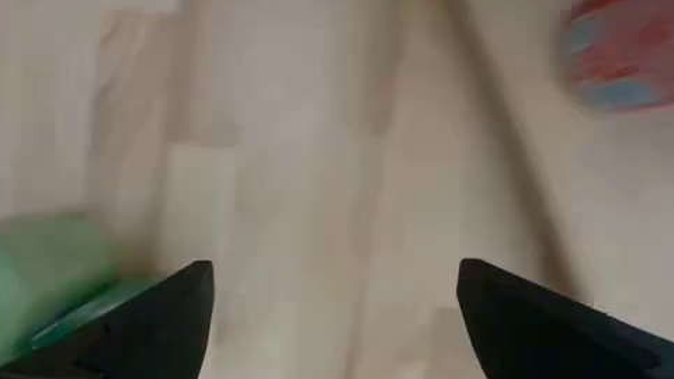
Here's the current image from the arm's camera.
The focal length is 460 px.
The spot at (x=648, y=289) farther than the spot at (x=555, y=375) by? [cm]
approximately 18.8 cm

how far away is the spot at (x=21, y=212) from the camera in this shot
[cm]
approximately 26.9 cm

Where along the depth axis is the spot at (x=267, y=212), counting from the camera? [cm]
approximately 28.5 cm

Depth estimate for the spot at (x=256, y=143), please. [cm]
approximately 28.2 cm

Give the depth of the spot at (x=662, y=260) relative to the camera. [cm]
approximately 26.3 cm

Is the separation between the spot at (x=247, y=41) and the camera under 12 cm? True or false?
false

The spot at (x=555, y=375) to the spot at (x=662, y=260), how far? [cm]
approximately 23.7 cm

